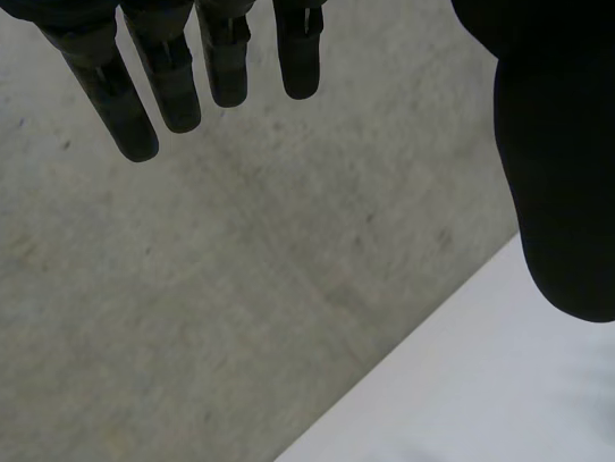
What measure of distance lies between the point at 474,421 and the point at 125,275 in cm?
43.8

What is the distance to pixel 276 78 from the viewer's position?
25.77 inches

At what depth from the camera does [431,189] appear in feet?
2.243

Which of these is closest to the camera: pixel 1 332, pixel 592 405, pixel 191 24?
pixel 592 405

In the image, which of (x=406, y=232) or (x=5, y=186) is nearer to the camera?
(x=5, y=186)

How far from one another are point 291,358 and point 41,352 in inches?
12.15

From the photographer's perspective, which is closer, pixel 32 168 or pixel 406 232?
pixel 32 168

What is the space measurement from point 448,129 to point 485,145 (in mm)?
67

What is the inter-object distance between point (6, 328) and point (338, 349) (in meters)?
0.417

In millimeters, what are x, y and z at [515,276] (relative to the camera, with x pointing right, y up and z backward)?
(265, -58, -561)

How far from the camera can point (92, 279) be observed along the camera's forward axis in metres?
0.559

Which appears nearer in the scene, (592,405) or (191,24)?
(592,405)

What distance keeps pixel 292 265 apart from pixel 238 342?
0.414ft

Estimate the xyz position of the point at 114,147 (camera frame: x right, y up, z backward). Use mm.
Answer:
(-255, 110, -591)

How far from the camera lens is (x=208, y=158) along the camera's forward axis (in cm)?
61.5

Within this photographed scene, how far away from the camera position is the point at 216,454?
0.558 metres

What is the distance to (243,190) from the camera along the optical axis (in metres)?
0.619

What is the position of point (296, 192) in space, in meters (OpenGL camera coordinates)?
(-0.015, 0.054, -0.636)

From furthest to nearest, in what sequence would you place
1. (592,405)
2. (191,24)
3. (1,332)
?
(191,24), (1,332), (592,405)

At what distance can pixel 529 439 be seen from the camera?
0.980ft

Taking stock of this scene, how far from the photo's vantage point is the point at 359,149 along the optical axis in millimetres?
667

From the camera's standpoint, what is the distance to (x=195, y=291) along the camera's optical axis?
585 millimetres

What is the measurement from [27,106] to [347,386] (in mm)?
559
